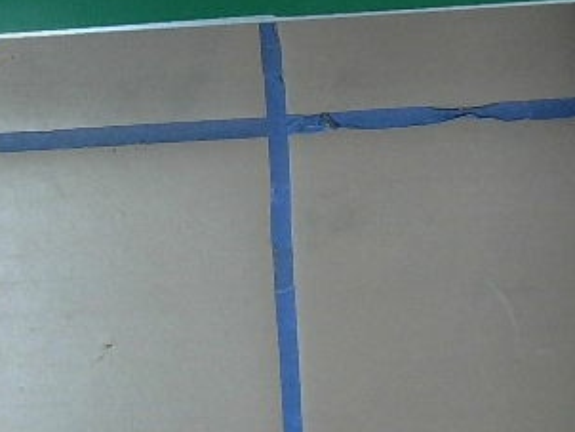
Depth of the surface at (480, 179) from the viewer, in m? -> 0.451
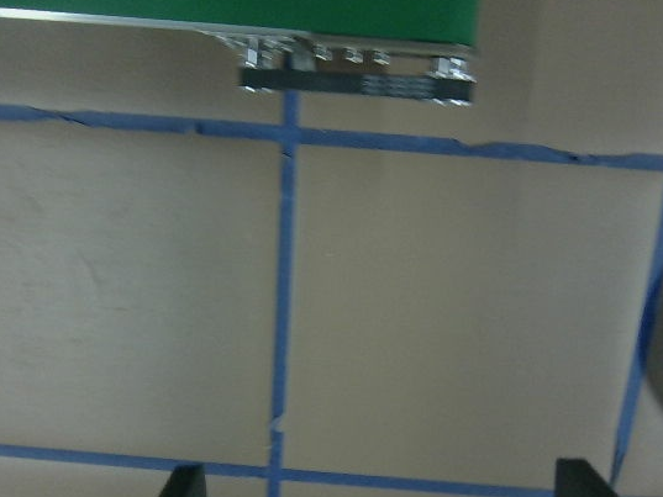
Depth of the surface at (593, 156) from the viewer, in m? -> 0.357
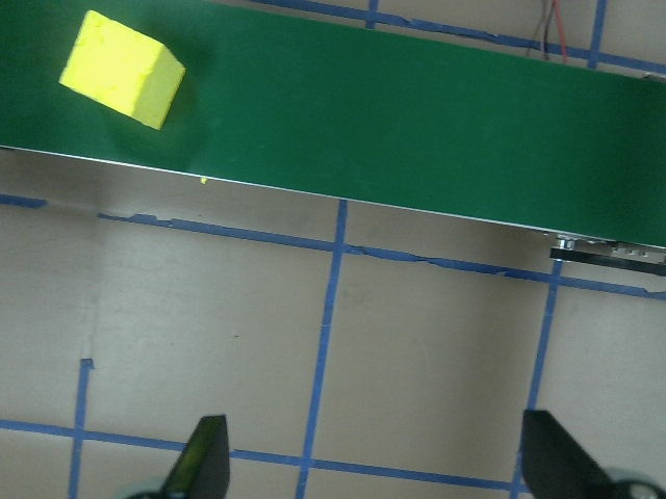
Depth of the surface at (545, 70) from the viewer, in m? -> 0.434
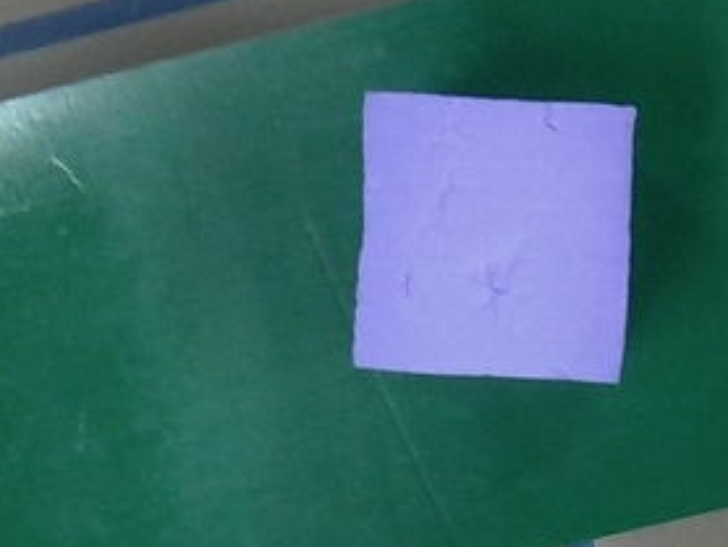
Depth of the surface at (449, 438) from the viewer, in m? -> 0.320
